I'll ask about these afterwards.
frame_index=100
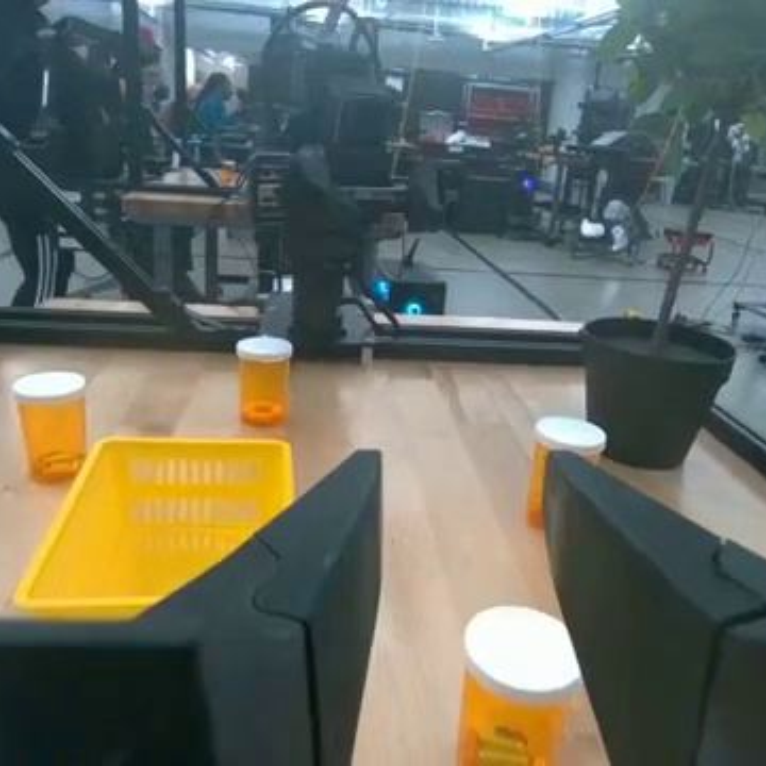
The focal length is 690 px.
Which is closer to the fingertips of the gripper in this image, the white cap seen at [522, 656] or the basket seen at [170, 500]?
white cap
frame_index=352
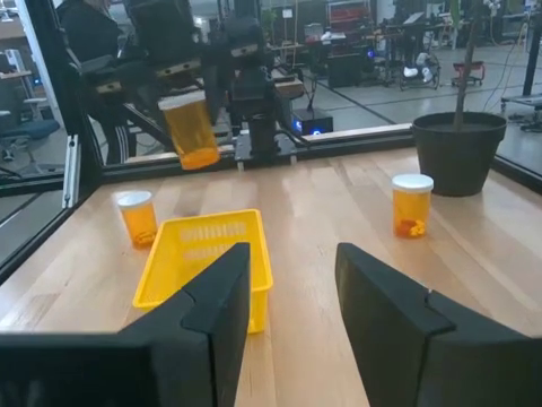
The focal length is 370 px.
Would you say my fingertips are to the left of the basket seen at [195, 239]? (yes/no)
no
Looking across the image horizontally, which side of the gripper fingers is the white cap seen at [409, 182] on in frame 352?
right
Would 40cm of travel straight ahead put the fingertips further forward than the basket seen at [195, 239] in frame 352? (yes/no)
yes
